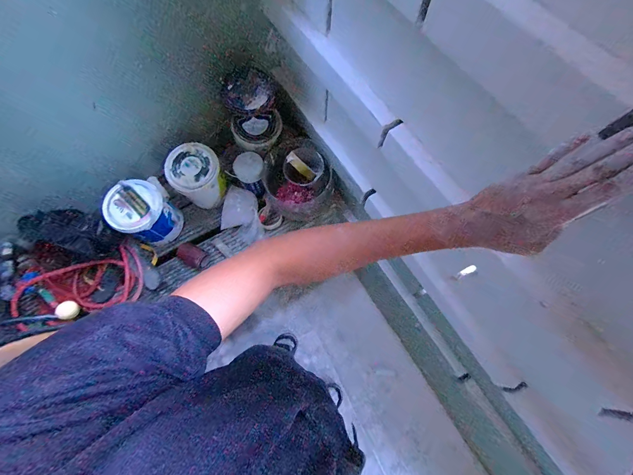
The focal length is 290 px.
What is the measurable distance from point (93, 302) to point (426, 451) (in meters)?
1.533

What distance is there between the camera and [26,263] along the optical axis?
0.946 metres

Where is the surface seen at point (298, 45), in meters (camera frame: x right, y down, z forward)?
(-0.051, -0.530, 0.791)

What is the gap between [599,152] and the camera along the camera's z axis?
0.276 meters

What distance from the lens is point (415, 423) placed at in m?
1.356

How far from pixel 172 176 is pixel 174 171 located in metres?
0.020

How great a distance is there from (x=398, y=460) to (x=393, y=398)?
258mm

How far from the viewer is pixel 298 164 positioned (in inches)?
39.99

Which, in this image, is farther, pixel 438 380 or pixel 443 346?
pixel 438 380

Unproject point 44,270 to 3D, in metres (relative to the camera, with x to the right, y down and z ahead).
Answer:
(-0.914, 0.111, 0.961)

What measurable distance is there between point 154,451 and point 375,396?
1093mm

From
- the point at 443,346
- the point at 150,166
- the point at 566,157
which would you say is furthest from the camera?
the point at 443,346

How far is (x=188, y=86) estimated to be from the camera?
2.744ft

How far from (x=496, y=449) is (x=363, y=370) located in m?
0.608

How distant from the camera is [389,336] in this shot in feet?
4.804

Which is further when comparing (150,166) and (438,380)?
(438,380)

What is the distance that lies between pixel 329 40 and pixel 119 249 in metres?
0.936

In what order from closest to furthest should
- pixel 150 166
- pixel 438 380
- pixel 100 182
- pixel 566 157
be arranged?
pixel 566 157 → pixel 100 182 → pixel 150 166 → pixel 438 380

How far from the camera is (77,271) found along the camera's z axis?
98.3 cm

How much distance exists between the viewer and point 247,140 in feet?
3.338

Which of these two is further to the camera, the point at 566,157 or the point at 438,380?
the point at 438,380

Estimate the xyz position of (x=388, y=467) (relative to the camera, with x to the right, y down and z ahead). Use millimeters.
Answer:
(333, 1064, 1323)

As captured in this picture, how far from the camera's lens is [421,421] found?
1.352 m
